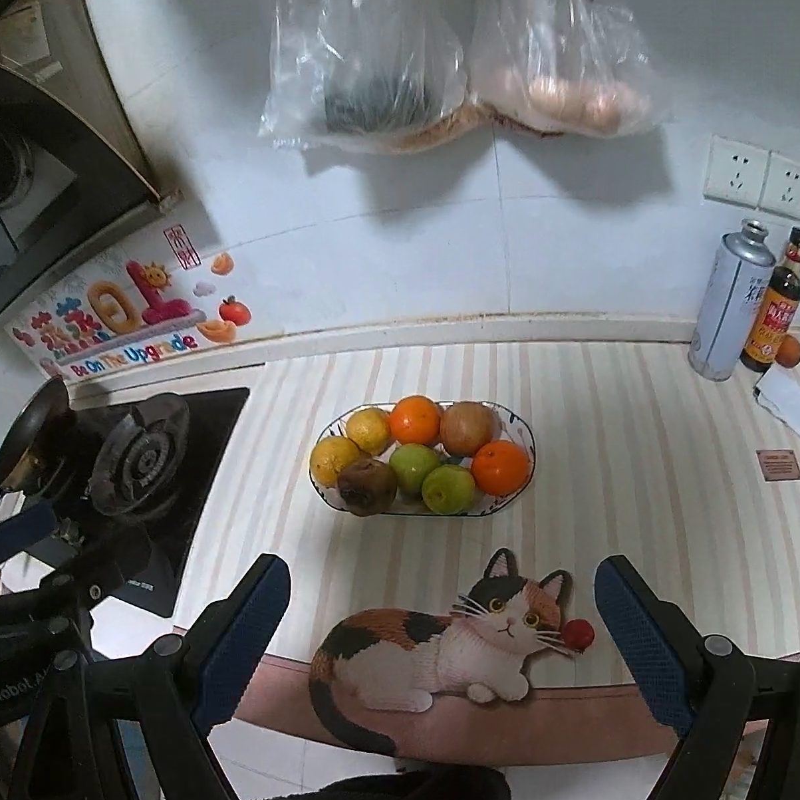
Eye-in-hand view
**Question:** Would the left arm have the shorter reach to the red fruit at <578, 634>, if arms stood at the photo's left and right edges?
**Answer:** No.

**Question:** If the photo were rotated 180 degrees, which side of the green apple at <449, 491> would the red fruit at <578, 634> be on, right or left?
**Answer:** Left.

